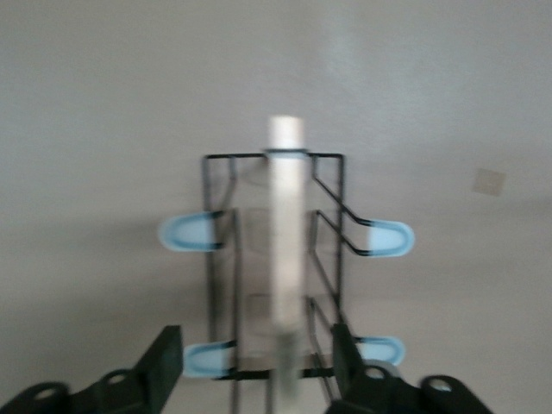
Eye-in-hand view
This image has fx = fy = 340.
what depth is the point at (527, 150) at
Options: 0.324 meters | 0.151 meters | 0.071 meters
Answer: 0.324 meters
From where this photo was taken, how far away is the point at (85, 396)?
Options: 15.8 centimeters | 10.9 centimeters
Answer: 10.9 centimeters
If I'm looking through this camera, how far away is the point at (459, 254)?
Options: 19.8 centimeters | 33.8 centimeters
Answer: 33.8 centimeters
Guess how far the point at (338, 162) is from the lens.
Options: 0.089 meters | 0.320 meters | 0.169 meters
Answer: 0.320 meters
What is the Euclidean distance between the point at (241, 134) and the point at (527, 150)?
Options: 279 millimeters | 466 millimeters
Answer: 279 millimeters
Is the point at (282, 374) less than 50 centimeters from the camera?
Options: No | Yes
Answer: Yes
